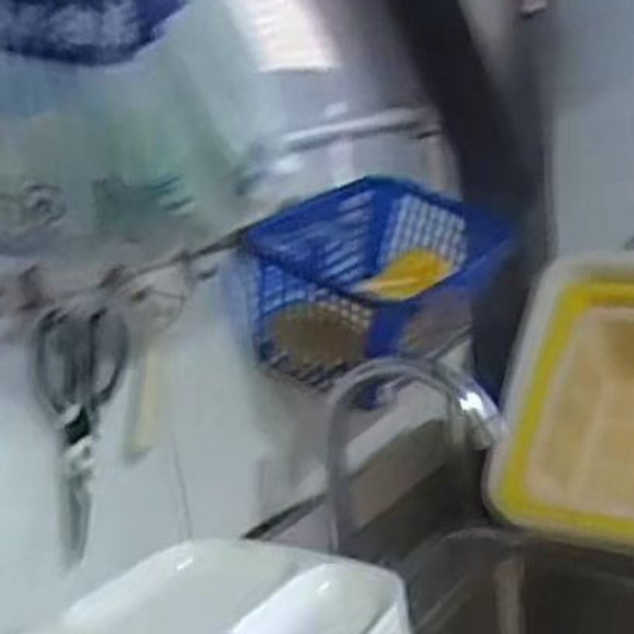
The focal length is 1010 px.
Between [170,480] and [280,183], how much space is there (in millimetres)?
396

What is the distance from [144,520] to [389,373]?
286 mm

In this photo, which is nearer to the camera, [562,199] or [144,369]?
[144,369]

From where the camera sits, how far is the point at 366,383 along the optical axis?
2.986ft

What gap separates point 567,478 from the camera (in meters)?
1.137

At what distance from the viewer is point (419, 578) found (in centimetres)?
110.0

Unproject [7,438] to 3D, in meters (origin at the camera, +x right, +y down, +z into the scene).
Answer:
(-0.226, 0.093, 0.798)

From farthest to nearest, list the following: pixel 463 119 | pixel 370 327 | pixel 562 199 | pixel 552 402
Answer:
pixel 562 199 → pixel 463 119 → pixel 552 402 → pixel 370 327

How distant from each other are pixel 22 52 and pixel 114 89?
5.1 cm

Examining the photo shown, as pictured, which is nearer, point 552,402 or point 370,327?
point 370,327

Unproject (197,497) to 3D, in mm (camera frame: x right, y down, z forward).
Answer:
(-116, 180, 1025)

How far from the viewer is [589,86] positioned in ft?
4.380

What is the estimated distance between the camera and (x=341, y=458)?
109.5 centimetres

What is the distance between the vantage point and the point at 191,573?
83.0 cm

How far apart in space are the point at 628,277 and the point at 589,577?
34.8cm

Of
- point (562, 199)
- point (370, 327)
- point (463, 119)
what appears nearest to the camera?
point (370, 327)

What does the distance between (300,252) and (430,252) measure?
0.466 feet

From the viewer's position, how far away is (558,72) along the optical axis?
1.294 m

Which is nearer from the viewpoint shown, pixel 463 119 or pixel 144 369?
pixel 144 369

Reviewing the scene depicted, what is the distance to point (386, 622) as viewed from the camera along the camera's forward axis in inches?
27.14

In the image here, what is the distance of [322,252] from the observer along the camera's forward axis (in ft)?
3.515

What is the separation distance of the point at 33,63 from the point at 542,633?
0.798m

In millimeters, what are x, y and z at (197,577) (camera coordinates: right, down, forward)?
(-96, 212, 832)
